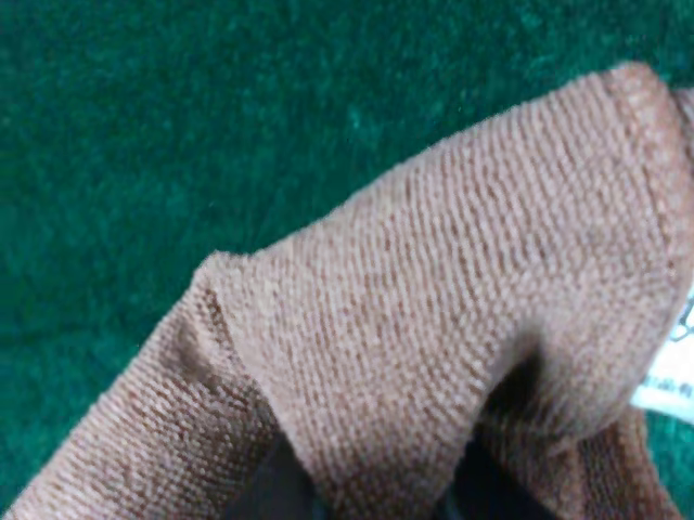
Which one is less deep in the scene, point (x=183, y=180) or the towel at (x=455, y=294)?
the towel at (x=455, y=294)
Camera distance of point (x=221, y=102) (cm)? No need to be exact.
24 cm
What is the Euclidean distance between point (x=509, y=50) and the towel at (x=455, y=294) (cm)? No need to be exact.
16 cm
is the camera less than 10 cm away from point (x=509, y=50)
no
